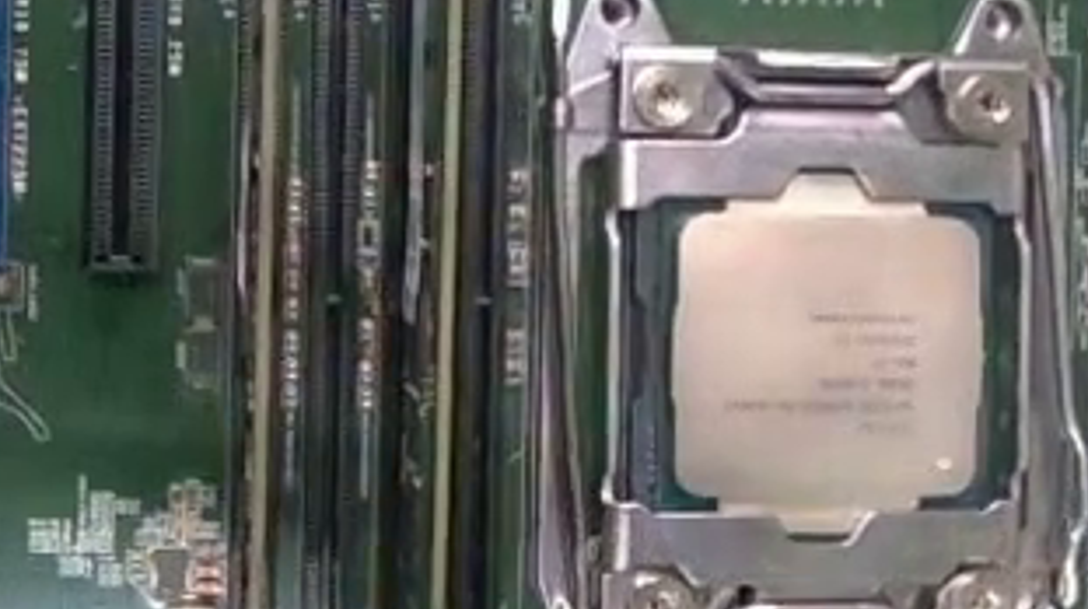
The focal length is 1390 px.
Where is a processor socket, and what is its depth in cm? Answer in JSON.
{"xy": [809, 330], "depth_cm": 18.8}
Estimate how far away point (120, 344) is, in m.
0.188
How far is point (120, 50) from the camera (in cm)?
18.5
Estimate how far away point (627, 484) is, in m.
0.188
